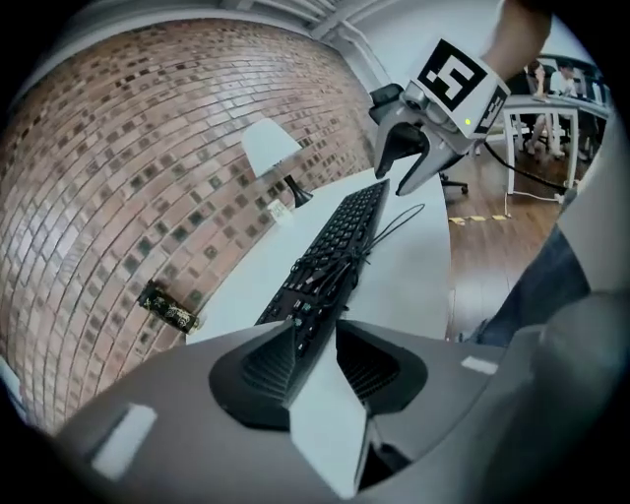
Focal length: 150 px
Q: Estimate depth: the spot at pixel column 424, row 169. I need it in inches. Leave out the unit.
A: 5.7
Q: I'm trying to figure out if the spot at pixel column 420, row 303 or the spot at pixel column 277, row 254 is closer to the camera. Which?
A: spot at pixel column 420, row 303
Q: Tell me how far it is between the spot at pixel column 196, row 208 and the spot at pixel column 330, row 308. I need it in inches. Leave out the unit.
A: 21.9
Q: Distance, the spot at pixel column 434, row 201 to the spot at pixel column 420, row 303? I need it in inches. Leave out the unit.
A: 7.4
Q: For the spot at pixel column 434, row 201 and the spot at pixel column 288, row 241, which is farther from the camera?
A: spot at pixel column 288, row 241
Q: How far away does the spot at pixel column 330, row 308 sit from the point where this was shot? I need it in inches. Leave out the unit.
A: 6.0
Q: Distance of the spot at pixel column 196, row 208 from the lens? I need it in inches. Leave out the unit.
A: 17.1
